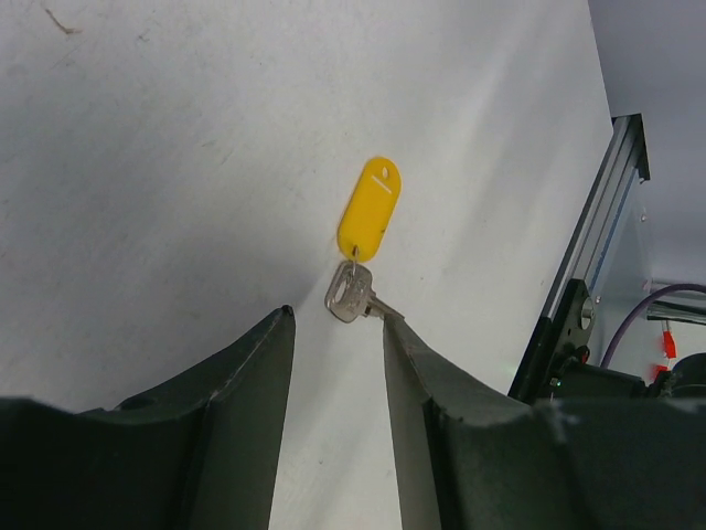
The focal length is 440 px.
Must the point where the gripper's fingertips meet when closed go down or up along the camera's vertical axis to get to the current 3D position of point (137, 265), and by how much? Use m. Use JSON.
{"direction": "up", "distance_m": 0.018}

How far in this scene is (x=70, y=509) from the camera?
4.0 cm

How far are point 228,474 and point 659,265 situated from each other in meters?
0.667

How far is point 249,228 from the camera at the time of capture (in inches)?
5.94

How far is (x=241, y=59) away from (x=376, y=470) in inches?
7.56

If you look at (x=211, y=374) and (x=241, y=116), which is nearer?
(x=211, y=374)

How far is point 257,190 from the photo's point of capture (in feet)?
0.497

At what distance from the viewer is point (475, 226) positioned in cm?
25.5

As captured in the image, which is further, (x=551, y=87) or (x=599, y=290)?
(x=599, y=290)

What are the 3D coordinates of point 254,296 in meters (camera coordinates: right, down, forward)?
(-0.034, 0.009, 0.155)

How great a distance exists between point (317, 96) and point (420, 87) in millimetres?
66

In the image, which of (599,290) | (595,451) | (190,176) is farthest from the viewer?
(599,290)

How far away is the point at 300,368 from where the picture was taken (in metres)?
0.174

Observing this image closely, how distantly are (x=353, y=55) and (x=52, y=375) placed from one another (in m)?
0.153

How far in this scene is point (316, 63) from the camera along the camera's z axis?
0.162 metres

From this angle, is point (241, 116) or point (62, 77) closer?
point (62, 77)

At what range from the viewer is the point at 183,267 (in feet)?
0.446

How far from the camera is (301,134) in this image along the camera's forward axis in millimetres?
161

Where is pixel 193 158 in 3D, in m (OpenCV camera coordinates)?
(-0.049, -0.035, 0.134)

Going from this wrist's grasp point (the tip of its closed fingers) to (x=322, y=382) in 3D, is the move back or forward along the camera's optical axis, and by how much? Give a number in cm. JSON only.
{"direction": "forward", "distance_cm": 3.4}

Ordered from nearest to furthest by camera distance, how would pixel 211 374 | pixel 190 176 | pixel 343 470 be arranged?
pixel 211 374 → pixel 190 176 → pixel 343 470

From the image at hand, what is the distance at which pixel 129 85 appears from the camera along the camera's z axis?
11.9 cm

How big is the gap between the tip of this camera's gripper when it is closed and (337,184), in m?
0.058

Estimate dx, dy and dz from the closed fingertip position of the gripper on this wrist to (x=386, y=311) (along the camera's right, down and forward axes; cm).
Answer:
(2.2, 0.3, 5.5)

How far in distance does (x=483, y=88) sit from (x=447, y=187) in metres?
0.065

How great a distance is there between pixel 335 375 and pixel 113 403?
0.293 ft

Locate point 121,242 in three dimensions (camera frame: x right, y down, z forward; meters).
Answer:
(-0.065, -0.008, 0.123)
